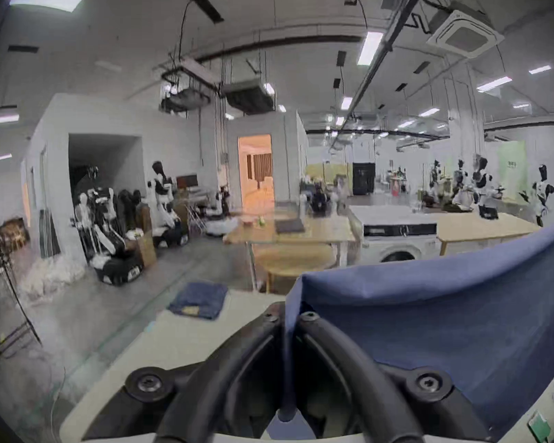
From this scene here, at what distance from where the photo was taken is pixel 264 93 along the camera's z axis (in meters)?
4.63

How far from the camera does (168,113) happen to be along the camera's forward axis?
4.43m

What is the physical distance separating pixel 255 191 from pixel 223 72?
4.10 metres

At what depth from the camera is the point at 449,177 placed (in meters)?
4.35

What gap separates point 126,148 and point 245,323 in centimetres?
522.9

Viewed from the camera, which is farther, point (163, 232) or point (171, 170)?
point (171, 170)

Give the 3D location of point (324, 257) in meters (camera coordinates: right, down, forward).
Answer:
(0.428, 0.324, 1.717)

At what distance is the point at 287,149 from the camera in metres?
5.83

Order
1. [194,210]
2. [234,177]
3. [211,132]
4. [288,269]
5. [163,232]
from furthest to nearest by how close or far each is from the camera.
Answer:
[234,177]
[211,132]
[194,210]
[163,232]
[288,269]

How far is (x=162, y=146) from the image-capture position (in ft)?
14.18

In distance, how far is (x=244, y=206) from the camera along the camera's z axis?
252.29 inches

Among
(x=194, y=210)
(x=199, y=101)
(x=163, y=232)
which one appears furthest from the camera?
(x=199, y=101)

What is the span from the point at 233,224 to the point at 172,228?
1207mm

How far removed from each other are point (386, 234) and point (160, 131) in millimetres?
5401

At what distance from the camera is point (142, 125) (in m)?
3.60

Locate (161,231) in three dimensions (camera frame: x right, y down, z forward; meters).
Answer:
(-2.069, 0.184, 3.147)

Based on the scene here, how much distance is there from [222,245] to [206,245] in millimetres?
298

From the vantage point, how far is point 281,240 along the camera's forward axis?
4.515ft

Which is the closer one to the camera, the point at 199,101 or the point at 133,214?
the point at 133,214

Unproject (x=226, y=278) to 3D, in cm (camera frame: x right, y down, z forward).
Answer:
(-60.2, 68.3, 224.5)

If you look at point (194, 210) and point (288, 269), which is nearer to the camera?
point (288, 269)

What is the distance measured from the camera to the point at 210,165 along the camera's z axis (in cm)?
562.1

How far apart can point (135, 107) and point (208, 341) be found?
5097 mm
